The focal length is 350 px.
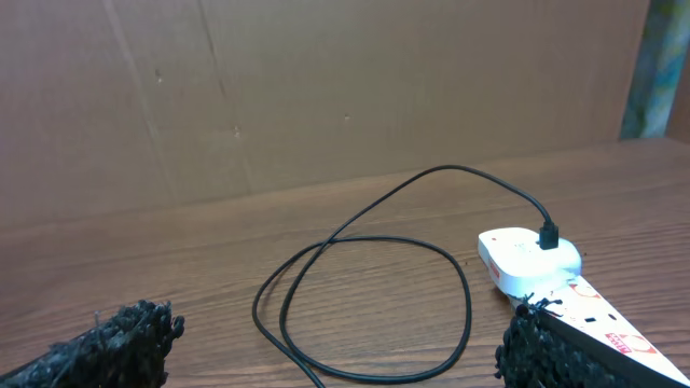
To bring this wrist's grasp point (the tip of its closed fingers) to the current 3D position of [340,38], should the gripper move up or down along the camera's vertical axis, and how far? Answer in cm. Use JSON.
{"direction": "up", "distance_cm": 27.5}

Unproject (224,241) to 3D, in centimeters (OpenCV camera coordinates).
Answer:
(-17.0, 7.2, 50.9)

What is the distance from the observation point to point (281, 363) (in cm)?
30.7

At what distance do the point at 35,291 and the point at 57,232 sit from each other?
0.200 meters

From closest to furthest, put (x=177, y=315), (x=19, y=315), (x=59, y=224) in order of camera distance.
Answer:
(x=177, y=315)
(x=19, y=315)
(x=59, y=224)

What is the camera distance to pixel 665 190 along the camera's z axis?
1.475ft

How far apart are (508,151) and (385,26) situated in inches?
11.99

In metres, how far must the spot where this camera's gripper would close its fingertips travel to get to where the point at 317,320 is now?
0.268

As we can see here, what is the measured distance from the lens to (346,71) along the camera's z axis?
563 mm

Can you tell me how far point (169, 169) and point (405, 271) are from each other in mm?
469

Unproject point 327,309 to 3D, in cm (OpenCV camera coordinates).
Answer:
(-1.5, 12.0, 35.7)

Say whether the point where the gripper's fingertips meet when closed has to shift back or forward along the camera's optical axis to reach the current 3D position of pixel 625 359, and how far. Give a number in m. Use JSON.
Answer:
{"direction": "back", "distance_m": 0.031}

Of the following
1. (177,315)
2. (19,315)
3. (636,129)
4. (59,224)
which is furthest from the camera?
(59,224)

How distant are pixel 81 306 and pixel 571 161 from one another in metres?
0.734

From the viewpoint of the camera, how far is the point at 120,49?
54.6cm

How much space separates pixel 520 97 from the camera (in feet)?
1.901

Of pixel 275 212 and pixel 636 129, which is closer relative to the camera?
pixel 275 212

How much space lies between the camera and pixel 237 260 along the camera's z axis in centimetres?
46.0

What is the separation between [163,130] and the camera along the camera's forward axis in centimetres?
60.0

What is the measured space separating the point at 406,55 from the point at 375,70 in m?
0.054

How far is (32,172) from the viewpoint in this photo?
63.0cm

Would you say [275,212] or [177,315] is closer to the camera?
[177,315]

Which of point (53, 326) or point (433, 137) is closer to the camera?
point (53, 326)

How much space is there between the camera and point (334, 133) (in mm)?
605

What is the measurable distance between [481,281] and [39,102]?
725 millimetres

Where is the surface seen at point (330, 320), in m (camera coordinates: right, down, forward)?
(-0.011, 0.126, 0.343)

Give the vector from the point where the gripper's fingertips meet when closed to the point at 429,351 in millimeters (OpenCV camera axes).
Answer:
(74, 100, 200)
